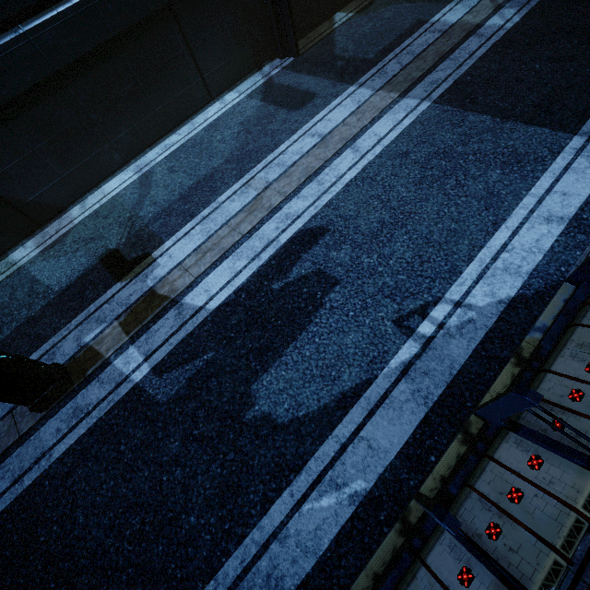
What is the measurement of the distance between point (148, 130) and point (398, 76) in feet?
22.3

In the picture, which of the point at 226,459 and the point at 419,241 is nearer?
the point at 226,459

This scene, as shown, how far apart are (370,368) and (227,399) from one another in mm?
2117

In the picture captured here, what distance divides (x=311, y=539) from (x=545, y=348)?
3.55 metres

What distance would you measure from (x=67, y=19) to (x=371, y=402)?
30.3 feet

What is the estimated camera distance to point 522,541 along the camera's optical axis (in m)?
2.50

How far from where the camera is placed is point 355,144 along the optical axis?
21.6 feet

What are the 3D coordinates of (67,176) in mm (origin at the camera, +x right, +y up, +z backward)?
(-5801, 3024, -7531)

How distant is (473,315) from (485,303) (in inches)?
10.4

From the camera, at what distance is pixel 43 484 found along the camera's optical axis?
4.32 metres

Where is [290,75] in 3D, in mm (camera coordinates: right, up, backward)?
(-123, 6545, -8781)

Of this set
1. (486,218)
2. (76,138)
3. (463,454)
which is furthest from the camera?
(76,138)

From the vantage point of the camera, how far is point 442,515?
2211 millimetres

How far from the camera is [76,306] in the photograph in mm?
5988

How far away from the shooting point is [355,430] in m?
3.76

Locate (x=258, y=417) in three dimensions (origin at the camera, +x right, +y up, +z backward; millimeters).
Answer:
(-507, -1702, -4109)

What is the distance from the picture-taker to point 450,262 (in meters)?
4.62

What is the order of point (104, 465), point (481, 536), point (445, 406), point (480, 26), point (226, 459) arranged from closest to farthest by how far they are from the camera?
point (481, 536) < point (445, 406) < point (226, 459) < point (104, 465) < point (480, 26)

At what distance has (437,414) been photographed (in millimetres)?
3645

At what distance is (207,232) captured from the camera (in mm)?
6230

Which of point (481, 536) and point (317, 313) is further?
point (317, 313)

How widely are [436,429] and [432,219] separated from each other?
11.0 ft

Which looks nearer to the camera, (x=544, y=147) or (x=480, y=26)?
(x=544, y=147)
